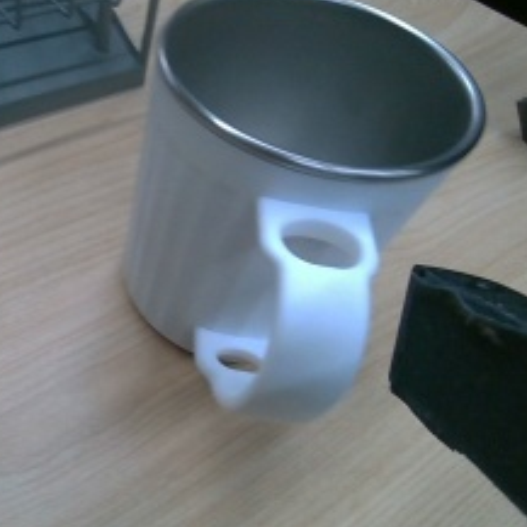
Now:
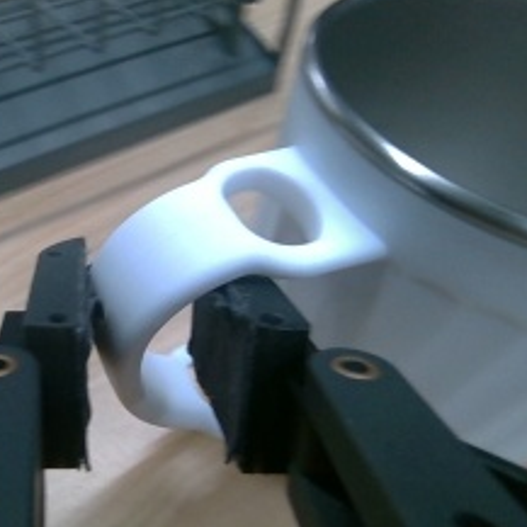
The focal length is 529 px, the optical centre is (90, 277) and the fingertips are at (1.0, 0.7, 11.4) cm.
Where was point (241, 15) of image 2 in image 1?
[110, 15]
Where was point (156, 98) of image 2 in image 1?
[28, 84]
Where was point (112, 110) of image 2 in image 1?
out of view
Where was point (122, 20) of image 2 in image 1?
out of view
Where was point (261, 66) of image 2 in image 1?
[126, 62]
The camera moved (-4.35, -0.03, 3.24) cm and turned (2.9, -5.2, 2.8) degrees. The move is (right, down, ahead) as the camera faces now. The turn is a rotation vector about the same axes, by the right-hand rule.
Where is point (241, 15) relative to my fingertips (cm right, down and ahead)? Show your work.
Match in image 1: (110, 15)
Lens distortion: small
Without the rotation = (110, 15) rotated by (-2.9, 5.2, -2.8) degrees = (145, 44)
Disparity in x = 145 - 241 = -96 px
Pixels from centre = 145 - 90 = 55 px
Depth = (focal length · move right - pixels from centre · move ahead) / disparity = (529 · (-4.35) - 55 · 3.24) / (-96) = (-2301.15 - 178.2) / (-96) = -2479.35 / (-96) = 25.8 cm
Right of the camera = (x - centre x) · depth / focal length = (241 - 90) · 25.8 / 529 = 7.4 cm
Down from the camera = (y - centre y) · depth / focal length = (15 - 277) · 25.8 / 529 = -12.8 cm
From the fingertips = (right, down, depth) - fingertips = (7.4, -12.8, 25.8) - (1.0, 0.7, 11.4) = (6.4, -13.5, 14.4) cm
Would closing now pinch that exact spot? no
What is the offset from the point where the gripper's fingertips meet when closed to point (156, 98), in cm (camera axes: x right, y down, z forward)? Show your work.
Match in image 1: (28, 84)
Lens distortion: small
Without the rotation = (28, 84) rotated by (-2.9, 5.2, -2.8) degrees = (68, 117)
Disparity in x = 68 - 156 = -88 px
Pixels from centre = 68 - 90 = -22 px
Depth = (focal length · move right - pixels from centre · move ahead) / disparity = (529 · (-4.35) - (-22) · 3.24) / (-88) = (-2301.15 - (-71.28)) / (-88) = -2229.87 / (-88) = 25.3 cm
Right of the camera = (x - centre x) · depth / focal length = (156 - 90) · 25.3 / 529 = 3.2 cm
Down from the camera = (y - centre y) · depth / focal length = (98 - 277) · 25.3 / 529 = -8.6 cm
From the fingertips = (right, down, depth) - fingertips = (3.2, -8.6, 25.3) - (1.0, 0.7, 11.4) = (2.2, -9.3, 13.9) cm
Would closing now pinch that exact spot? no
